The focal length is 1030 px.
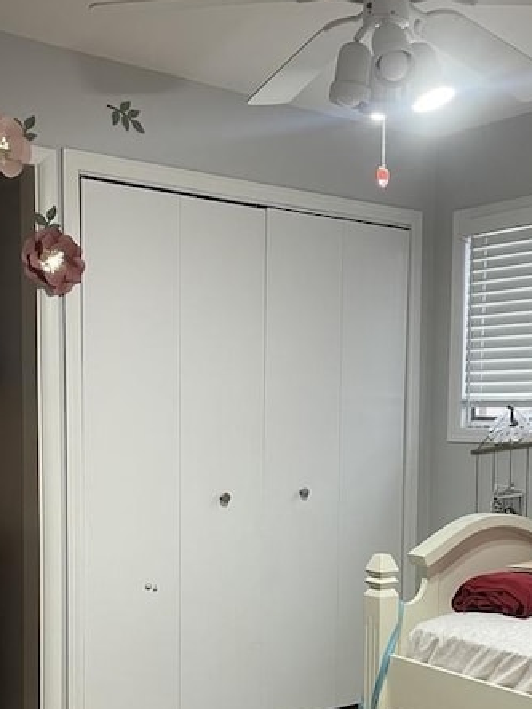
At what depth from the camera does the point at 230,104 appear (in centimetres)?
386

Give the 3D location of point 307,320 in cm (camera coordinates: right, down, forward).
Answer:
(16, -13, 404)

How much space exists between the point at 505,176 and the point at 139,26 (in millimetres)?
1599

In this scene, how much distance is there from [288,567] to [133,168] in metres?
1.57

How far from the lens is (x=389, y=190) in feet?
14.1

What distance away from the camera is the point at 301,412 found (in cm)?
401

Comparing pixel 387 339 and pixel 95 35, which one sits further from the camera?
pixel 387 339

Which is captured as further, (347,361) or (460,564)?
(347,361)

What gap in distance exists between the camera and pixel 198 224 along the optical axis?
3.77m

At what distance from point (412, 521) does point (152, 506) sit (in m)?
1.27

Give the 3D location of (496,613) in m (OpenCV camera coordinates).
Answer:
(0.69, 0.78, 3.00)

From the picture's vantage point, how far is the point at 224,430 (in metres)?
3.80

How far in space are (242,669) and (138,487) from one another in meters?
0.84

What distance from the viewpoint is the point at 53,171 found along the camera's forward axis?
345cm

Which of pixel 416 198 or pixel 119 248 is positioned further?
pixel 416 198

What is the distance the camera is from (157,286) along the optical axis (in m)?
3.65

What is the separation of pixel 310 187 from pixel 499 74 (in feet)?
4.95

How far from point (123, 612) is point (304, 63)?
1.92 metres

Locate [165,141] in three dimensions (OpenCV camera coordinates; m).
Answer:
(-0.34, -0.72, 3.70)

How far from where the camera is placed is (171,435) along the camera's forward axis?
367cm

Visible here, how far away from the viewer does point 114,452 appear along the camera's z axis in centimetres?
354
